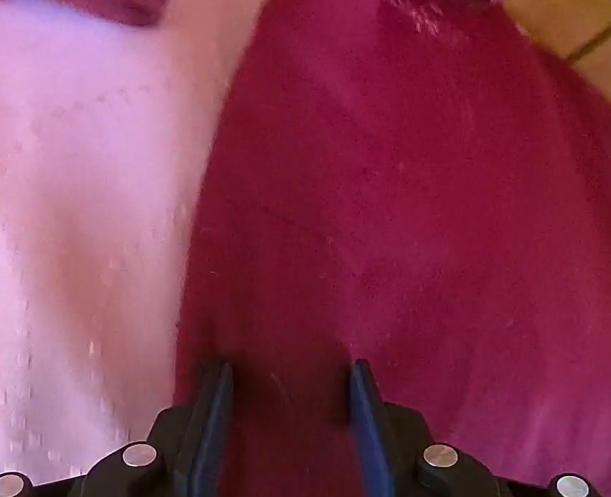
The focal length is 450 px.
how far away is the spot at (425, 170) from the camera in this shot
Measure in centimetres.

17.9 cm.

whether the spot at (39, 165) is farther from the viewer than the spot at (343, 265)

No.

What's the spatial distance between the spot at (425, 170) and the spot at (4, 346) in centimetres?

16.5 cm.

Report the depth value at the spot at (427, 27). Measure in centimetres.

23.5 cm.

